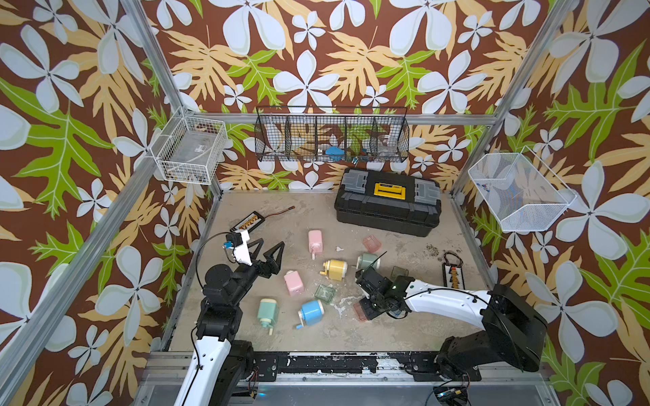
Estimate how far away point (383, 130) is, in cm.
97.5
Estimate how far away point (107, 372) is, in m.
0.620
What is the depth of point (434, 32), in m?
0.745
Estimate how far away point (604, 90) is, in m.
0.588
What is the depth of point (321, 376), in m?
0.746
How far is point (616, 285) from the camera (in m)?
0.557
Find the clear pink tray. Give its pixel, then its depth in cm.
(372, 245), 103.5 cm
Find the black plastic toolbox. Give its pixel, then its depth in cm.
(401, 202), 95.4 cm
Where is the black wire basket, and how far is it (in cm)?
(349, 135), 99.2 cm
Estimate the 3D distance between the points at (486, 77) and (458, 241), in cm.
61.6
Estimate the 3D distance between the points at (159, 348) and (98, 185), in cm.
57.4
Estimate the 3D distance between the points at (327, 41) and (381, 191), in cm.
54.1
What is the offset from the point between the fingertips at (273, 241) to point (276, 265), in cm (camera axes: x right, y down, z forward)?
2.2, 5.7, -6.6
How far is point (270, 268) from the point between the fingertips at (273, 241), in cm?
9.3
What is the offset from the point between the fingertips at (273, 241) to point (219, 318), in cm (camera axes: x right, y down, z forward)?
-8.4, 15.5, -16.7
